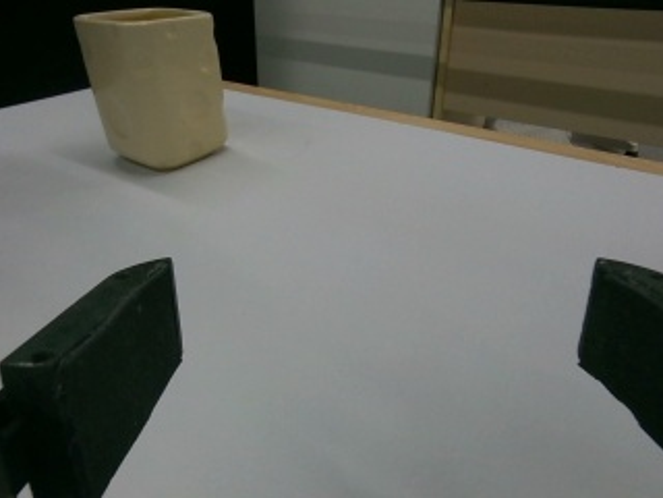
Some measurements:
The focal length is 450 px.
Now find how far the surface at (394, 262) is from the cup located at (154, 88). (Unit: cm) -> About 21.8 cm.
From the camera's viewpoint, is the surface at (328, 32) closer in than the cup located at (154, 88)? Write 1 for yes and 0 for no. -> 0
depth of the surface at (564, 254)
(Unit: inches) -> About 10.4 in.
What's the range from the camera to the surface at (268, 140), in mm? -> About 426 mm.
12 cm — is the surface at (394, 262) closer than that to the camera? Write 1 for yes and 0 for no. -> 0
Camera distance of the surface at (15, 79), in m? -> About 0.984 m.
